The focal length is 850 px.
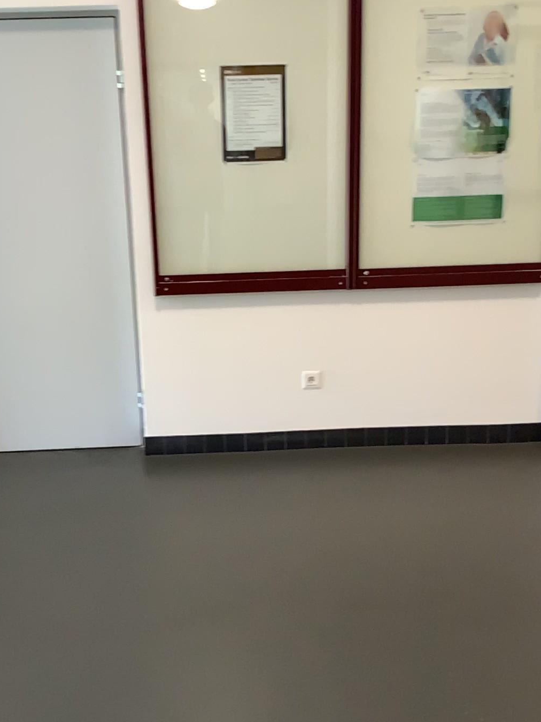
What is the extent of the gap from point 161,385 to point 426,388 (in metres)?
1.27

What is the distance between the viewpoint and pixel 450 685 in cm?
243

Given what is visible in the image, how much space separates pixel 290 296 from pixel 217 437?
0.78m

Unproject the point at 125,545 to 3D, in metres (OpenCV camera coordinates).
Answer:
(-0.55, 0.70, 3.25)

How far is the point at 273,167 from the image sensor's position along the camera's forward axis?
377 cm

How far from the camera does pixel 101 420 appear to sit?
13.7 feet

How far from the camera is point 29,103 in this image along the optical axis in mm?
3738

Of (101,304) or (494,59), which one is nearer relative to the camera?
(494,59)

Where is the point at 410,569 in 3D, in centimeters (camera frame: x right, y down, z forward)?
(49, 74, 305)

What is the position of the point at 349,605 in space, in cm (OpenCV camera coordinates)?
(26, 80, 283)

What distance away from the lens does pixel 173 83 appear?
3.64 meters

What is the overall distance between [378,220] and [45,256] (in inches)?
61.2

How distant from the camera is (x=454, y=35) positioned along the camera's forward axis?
144 inches

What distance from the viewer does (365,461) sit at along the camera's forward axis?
400 cm

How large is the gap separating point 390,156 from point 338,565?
5.95ft

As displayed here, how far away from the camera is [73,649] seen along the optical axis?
261 centimetres

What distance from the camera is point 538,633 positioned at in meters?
2.66

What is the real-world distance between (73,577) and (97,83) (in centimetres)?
212

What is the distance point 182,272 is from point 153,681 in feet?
6.36
